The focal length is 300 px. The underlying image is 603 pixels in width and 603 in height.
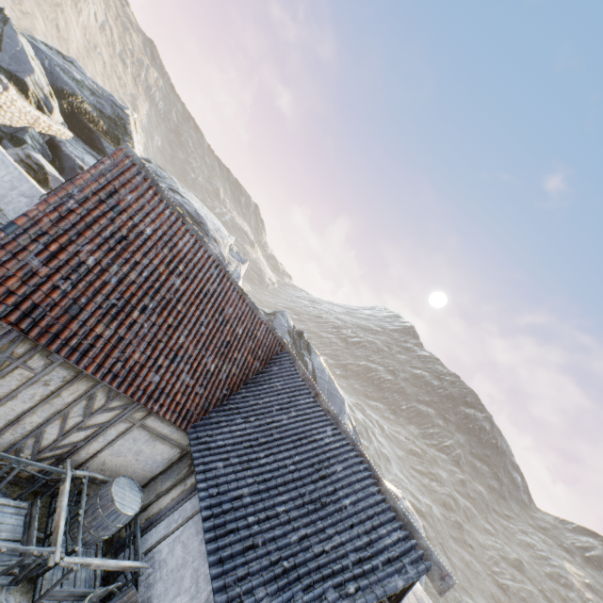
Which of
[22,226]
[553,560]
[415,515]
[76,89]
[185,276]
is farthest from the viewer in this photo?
[553,560]

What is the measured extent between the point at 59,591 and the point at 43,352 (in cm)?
428

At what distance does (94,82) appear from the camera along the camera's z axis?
888 inches

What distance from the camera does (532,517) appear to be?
7700 centimetres

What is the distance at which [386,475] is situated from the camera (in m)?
46.3

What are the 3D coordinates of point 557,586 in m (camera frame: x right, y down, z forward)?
(46.64, 51.96, 54.97)

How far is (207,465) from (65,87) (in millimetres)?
24385

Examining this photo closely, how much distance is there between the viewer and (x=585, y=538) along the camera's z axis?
7656cm

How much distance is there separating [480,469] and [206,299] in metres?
96.4

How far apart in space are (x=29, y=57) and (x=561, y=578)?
100 m

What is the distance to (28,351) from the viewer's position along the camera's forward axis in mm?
5230

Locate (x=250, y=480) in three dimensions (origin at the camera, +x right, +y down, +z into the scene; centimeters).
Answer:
(-113, 394, 665)

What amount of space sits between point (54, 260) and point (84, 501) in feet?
16.0

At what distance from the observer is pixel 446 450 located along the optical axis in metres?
77.2

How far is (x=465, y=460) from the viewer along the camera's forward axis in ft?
255

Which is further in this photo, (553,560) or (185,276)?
(553,560)

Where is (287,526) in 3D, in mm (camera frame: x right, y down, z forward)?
(-269, 4428, 5941)

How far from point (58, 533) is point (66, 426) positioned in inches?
72.7

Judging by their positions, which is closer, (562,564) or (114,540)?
(114,540)

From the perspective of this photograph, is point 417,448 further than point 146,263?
Yes

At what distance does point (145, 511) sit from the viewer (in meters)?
7.50

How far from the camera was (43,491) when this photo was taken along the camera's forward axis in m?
6.61

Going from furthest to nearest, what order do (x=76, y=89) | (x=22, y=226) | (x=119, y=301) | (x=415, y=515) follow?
(x=415, y=515), (x=76, y=89), (x=119, y=301), (x=22, y=226)
